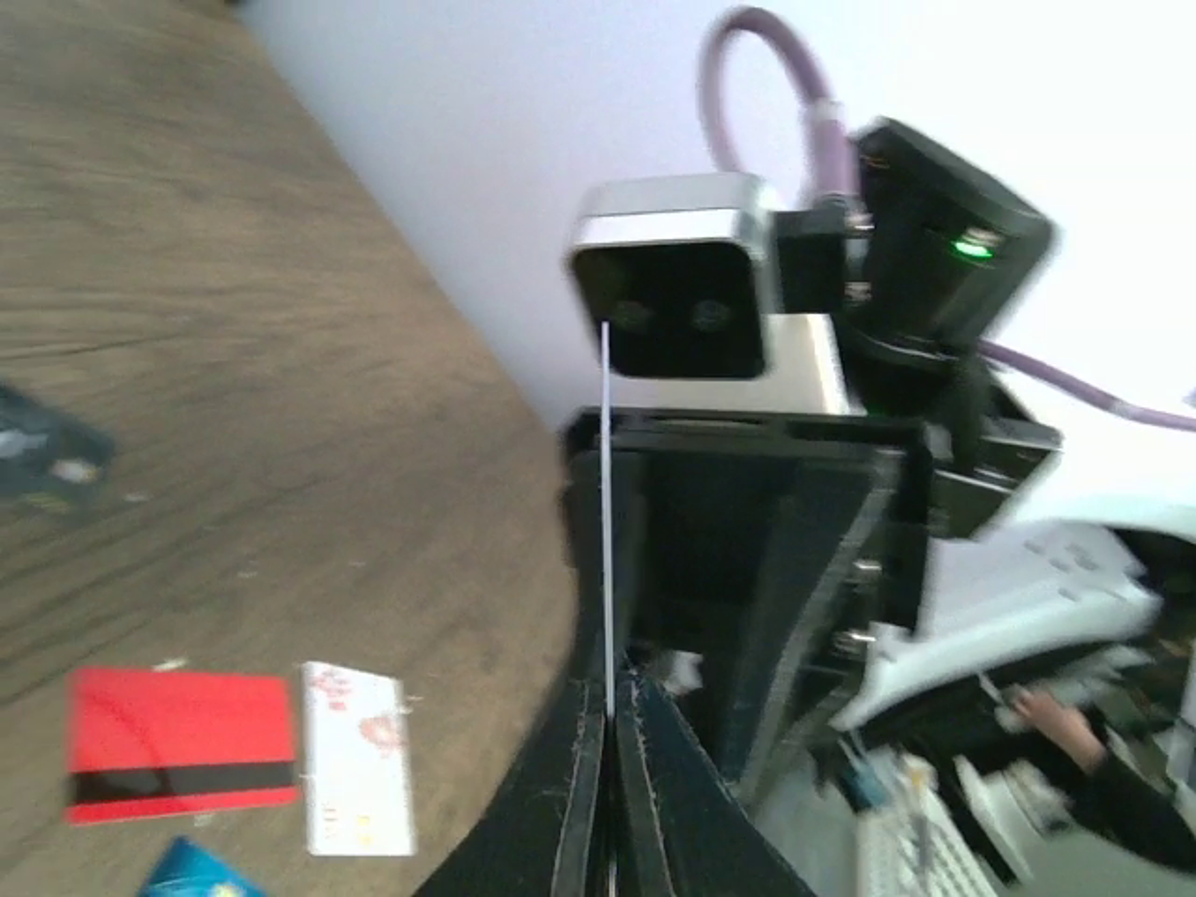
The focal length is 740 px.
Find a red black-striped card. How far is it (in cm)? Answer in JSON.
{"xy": [172, 742], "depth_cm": 27.2}
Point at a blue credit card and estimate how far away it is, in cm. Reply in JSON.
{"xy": [189, 869], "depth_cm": 25.3}
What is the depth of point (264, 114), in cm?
62.5
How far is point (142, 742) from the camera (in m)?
0.263
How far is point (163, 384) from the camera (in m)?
0.367
